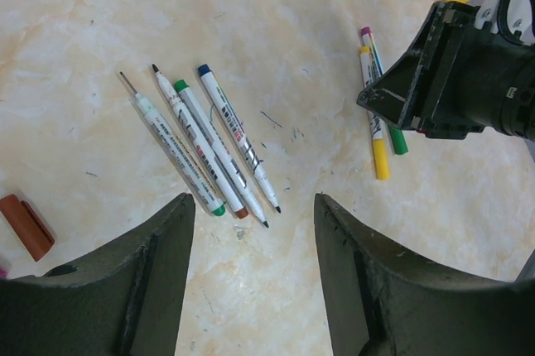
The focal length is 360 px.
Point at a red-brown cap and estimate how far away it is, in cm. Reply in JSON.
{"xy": [25, 226], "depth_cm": 21.1}
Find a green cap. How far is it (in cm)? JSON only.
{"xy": [397, 141], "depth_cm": 37.7}
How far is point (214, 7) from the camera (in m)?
0.307
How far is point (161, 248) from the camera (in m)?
0.096
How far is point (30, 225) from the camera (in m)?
0.212
